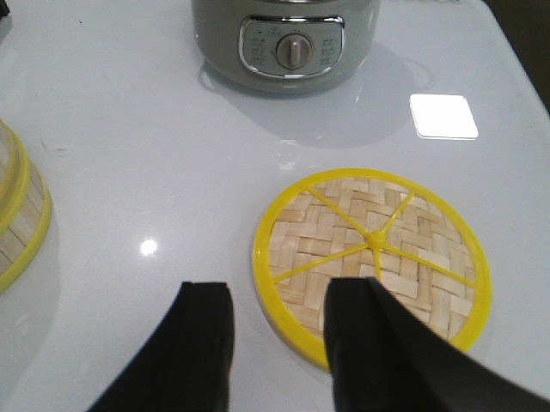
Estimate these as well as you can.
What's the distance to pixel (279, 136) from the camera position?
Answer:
517 mm
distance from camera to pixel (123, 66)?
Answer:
584 mm
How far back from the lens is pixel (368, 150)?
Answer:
509 mm
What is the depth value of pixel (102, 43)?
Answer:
613 mm
